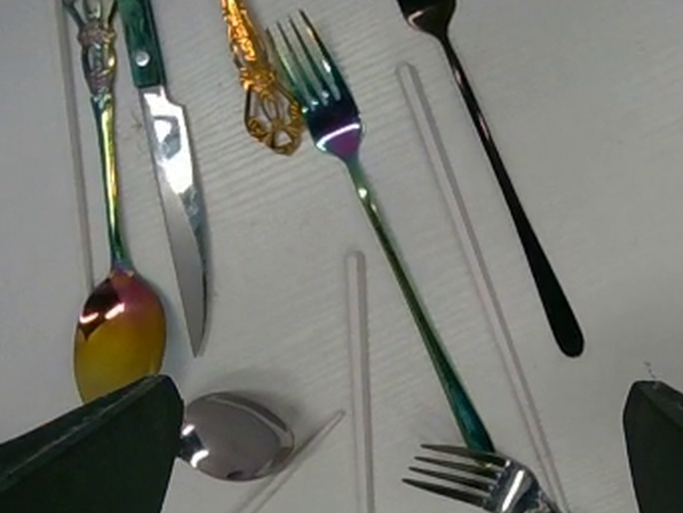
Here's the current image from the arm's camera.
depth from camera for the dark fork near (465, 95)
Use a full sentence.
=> The distance from the camera to the dark fork near (465, 95) is 13 inches.
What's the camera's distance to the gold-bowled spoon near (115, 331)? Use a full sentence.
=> Seen from the camera, the gold-bowled spoon near (115, 331) lies at a depth of 14 inches.
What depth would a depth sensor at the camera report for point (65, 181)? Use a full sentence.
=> Measured from the camera, point (65, 181) is 15 inches away.
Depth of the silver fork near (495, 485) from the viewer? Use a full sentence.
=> The range from the camera to the silver fork near (495, 485) is 14 inches.
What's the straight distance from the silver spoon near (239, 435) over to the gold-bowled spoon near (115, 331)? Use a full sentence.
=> The distance separating the silver spoon near (239, 435) and the gold-bowled spoon near (115, 331) is roughly 3 inches.
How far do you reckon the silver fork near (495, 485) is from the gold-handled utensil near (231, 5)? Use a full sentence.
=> The 3D distance between the silver fork near (495, 485) and the gold-handled utensil near (231, 5) comes to 9 inches.
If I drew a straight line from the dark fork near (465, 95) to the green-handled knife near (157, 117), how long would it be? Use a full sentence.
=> Going straight from the dark fork near (465, 95) to the green-handled knife near (157, 117) covers 5 inches.
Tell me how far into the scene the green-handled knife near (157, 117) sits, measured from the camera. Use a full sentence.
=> The estimated depth of the green-handled knife near (157, 117) from the camera is 14 inches.
